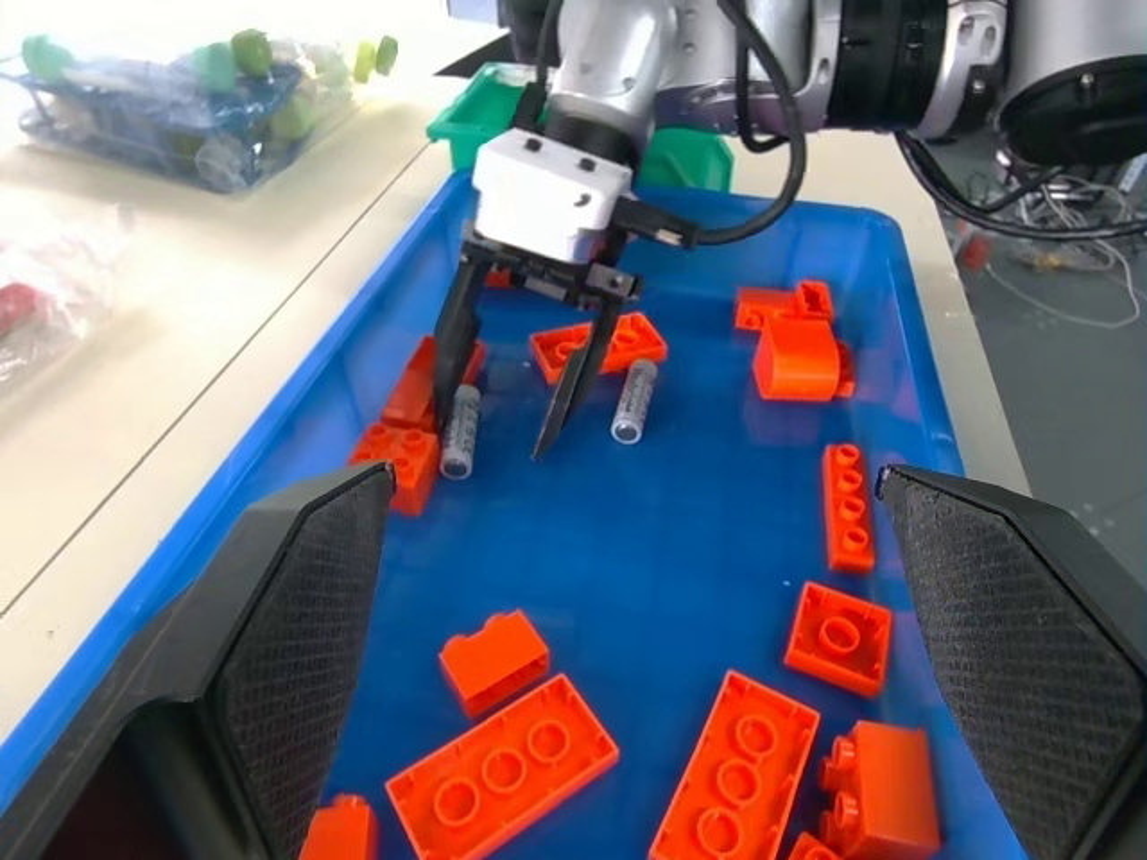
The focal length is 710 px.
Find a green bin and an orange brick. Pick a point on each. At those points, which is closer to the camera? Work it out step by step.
Green bin: at (491, 88), depth ≈ 47.1 cm
Orange brick: at (488, 663), depth ≈ 22.3 cm
Compare the depths: 22.3 < 47.1
Answer: orange brick
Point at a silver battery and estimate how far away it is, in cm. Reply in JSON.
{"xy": [628, 429], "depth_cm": 30.6}
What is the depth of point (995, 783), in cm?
7.4
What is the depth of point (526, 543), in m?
0.275
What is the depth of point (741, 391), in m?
0.336
